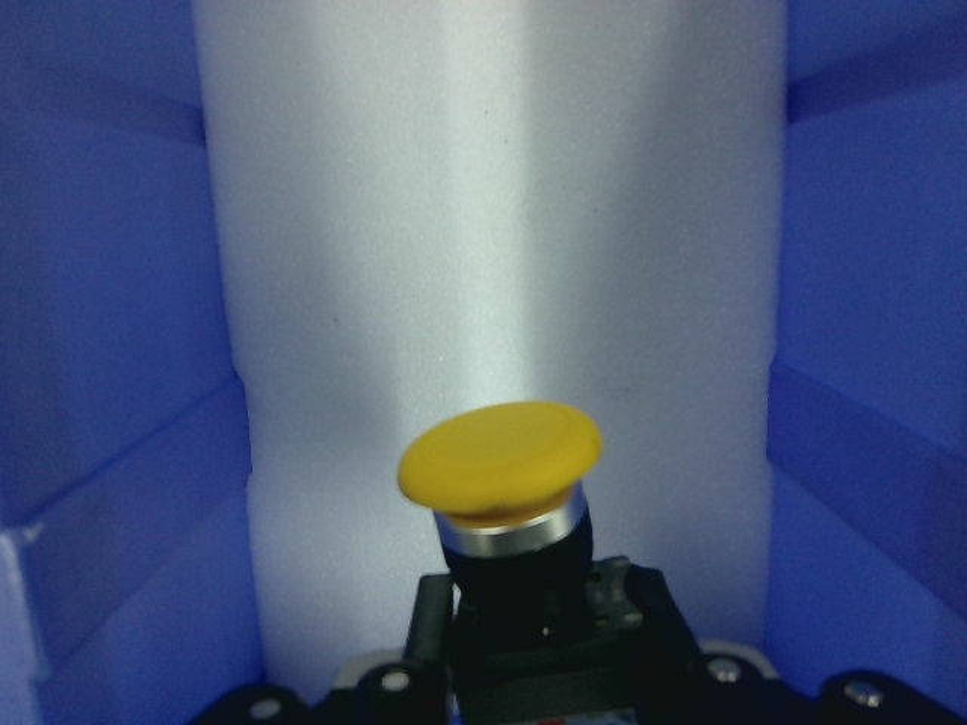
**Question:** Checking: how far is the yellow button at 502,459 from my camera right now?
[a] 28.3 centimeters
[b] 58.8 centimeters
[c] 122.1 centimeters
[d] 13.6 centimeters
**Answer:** d

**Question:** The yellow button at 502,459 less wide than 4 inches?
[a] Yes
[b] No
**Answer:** a

